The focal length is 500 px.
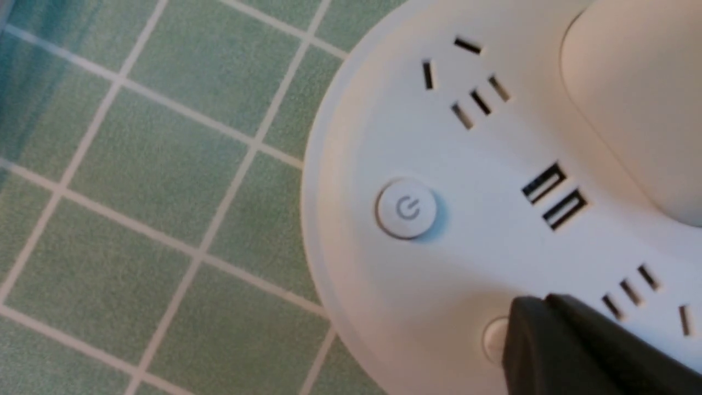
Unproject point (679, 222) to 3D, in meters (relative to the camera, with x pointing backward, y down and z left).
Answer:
(-0.131, 0.004, -0.083)

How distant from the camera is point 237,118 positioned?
0.159 meters

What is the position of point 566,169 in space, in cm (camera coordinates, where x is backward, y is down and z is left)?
(-13.1, -1.0, -5.4)

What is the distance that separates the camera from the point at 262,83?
16.0 centimetres

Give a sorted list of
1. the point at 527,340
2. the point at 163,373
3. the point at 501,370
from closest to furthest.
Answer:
the point at 527,340, the point at 501,370, the point at 163,373

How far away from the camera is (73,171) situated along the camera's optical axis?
15.4cm

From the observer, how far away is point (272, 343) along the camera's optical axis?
0.153 m

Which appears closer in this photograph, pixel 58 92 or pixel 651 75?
pixel 651 75

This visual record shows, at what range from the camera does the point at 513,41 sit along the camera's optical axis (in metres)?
0.133

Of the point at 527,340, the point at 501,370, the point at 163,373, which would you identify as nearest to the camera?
the point at 527,340

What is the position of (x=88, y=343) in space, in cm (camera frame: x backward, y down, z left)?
(-15.0, 4.1, 8.2)

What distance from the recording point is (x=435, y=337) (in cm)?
12.5

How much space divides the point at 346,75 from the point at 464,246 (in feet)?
0.179

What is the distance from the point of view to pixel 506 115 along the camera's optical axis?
0.430ft

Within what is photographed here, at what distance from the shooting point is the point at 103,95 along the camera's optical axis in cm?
15.7

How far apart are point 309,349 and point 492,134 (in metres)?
0.084

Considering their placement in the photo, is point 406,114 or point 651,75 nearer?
point 651,75

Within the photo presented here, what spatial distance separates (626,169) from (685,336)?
0.046 m

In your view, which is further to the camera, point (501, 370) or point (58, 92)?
point (58, 92)

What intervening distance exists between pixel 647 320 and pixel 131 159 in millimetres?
154

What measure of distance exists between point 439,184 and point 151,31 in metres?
0.106

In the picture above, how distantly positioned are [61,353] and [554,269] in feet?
0.471

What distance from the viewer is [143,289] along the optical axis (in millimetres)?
152
